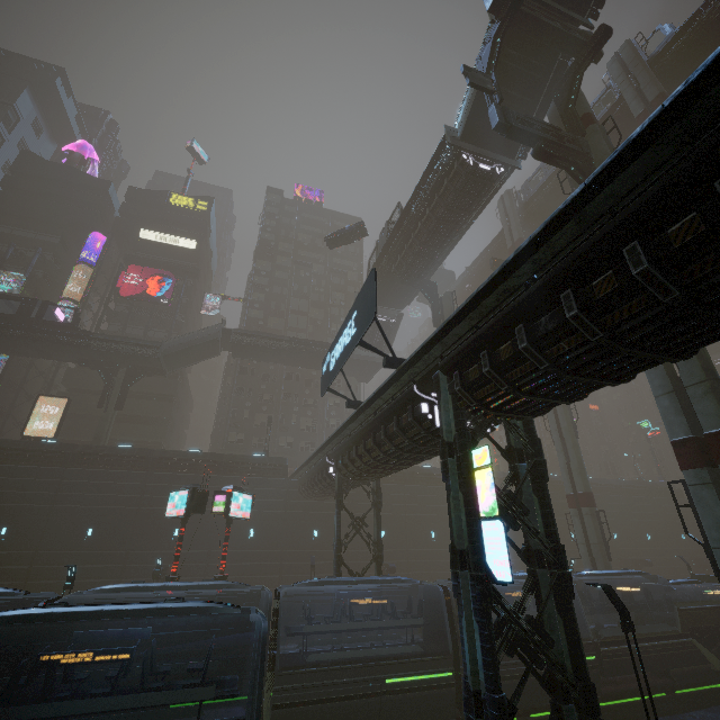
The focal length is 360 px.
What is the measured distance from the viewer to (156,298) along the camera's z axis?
47094 mm

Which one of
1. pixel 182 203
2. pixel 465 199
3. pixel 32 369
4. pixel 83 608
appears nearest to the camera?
pixel 83 608

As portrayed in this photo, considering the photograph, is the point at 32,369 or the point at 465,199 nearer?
the point at 465,199

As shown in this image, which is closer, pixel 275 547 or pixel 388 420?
pixel 388 420

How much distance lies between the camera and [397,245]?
1206 inches

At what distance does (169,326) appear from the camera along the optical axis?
48.8 m

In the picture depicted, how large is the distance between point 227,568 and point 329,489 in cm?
1202

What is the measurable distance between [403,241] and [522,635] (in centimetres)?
2711

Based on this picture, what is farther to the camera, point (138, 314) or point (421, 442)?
point (138, 314)

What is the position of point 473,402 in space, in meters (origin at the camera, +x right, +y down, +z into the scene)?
(3.19, 1.19, 10.16)

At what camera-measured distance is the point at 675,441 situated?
1363 cm

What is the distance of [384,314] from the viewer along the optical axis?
132ft

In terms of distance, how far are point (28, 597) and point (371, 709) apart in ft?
86.2

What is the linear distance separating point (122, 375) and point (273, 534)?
27613 mm

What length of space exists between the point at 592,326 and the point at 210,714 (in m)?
17.9

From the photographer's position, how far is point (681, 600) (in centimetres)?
2434

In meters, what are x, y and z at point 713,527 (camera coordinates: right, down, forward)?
(12.01, 5.67, 12.22)

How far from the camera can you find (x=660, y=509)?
47125 millimetres

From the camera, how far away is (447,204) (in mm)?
25531

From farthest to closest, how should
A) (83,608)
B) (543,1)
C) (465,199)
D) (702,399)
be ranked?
(465,199)
(543,1)
(702,399)
(83,608)

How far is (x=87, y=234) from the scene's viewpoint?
2053 inches

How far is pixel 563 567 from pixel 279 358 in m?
37.1

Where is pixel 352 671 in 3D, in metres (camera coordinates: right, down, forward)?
(-0.30, 12.95, 14.98)
